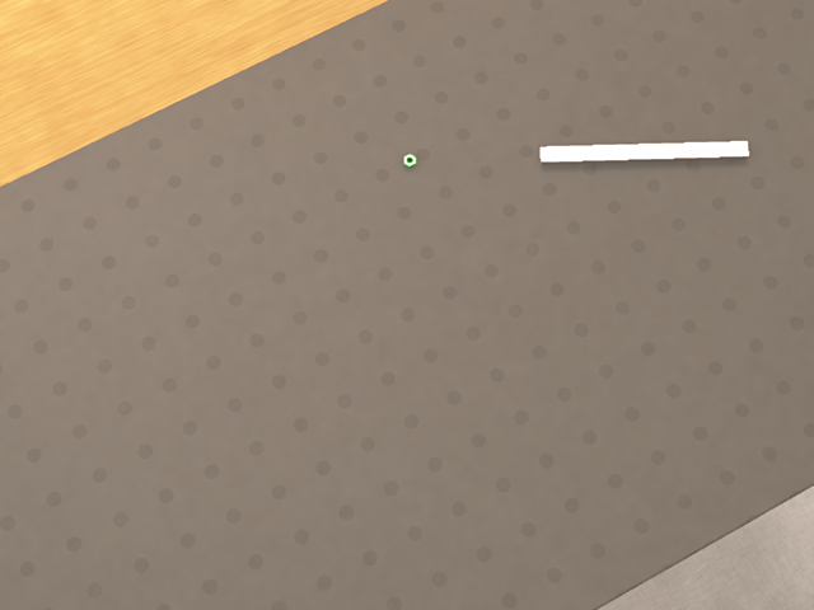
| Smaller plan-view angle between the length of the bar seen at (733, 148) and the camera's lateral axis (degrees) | 2 |
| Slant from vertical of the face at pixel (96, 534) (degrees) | 90 |
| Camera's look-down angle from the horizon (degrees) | 74 |
